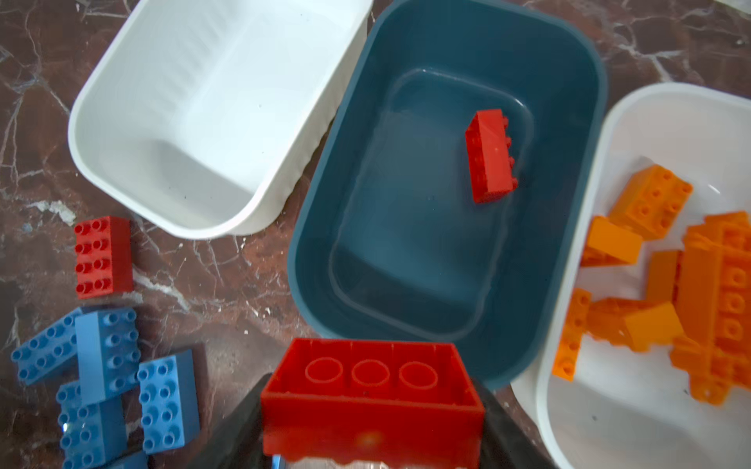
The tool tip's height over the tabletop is 13.3 cm.
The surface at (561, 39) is 6.3 cm above the tabletop.
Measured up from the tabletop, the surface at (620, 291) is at 0.0 cm.
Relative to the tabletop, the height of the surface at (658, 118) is 4.4 cm.
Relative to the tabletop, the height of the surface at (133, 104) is 3.8 cm.
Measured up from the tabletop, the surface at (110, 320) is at 2.7 cm.
